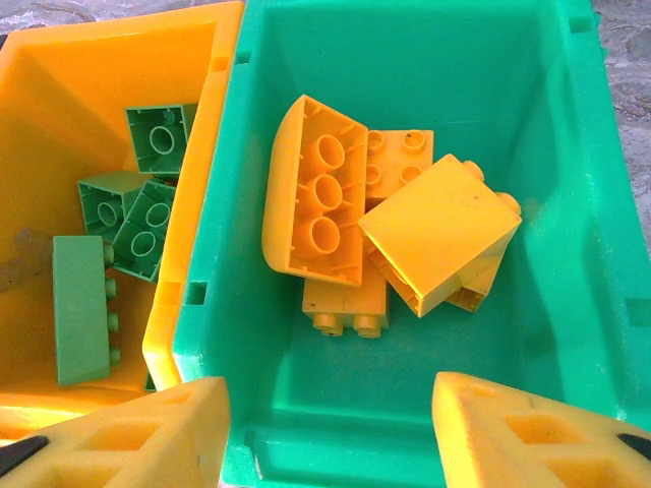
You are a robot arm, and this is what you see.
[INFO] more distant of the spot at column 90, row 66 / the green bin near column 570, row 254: The spot at column 90, row 66
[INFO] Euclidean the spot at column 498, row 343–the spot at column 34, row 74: 9.5 inches
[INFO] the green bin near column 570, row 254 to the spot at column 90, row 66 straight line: 8.5 inches
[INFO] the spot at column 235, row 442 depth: 4.9 inches
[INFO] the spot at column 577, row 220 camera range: 4.3 inches
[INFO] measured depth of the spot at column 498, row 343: 6.4 inches
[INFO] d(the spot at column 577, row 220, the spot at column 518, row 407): 2.5 inches
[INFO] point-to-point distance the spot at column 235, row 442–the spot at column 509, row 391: 3.4 inches
